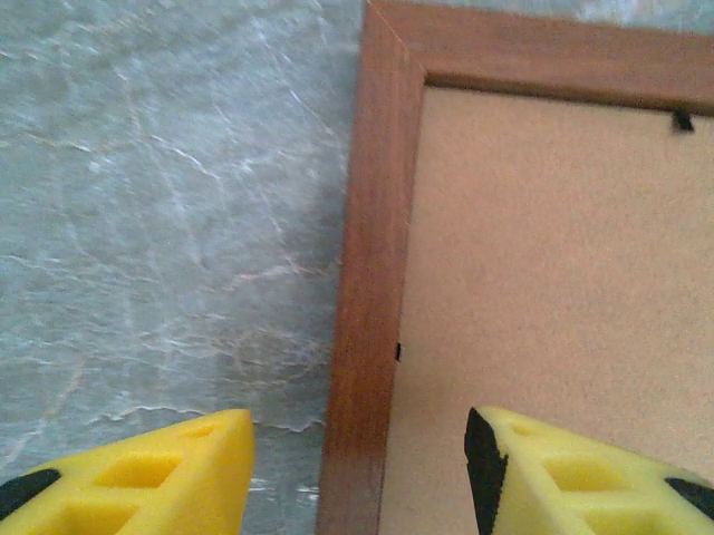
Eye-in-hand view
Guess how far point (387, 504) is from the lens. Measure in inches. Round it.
Around 5 inches
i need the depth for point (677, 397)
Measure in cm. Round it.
Around 12 centimeters
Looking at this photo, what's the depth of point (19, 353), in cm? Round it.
Around 12 centimeters
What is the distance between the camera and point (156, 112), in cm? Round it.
Around 11 centimeters
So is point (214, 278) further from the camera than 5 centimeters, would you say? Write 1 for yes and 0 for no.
1
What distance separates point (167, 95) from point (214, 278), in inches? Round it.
Around 2 inches
